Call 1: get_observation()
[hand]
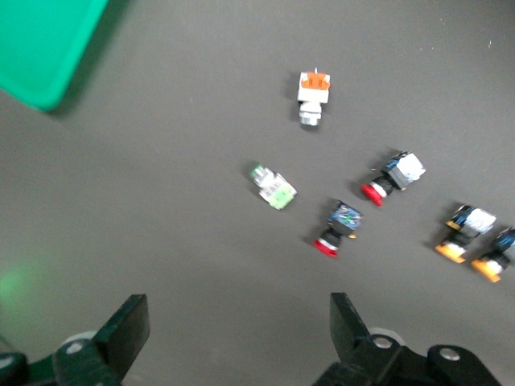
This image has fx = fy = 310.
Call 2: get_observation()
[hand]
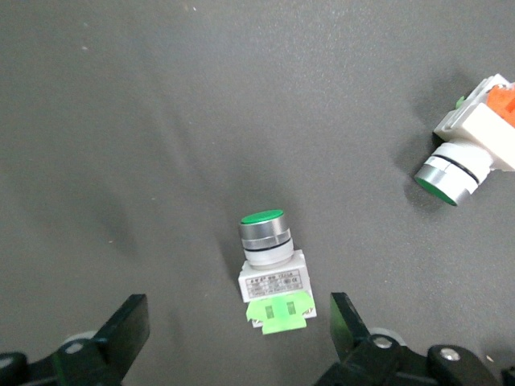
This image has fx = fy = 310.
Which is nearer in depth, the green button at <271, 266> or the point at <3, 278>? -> The green button at <271, 266>
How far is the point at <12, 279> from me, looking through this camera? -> 8.0 in
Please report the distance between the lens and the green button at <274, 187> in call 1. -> 16.7 in
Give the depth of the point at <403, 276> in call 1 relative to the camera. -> 18.8 in
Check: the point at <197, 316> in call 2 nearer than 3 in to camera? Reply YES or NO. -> NO
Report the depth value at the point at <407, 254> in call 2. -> 7.3 in
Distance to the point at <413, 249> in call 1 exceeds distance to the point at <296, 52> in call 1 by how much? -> 2.4 in
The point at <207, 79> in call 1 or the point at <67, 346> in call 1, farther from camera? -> The point at <207, 79> in call 1
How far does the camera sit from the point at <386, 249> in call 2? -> 7.3 in
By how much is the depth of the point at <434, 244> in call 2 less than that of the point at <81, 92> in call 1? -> 9.6 in
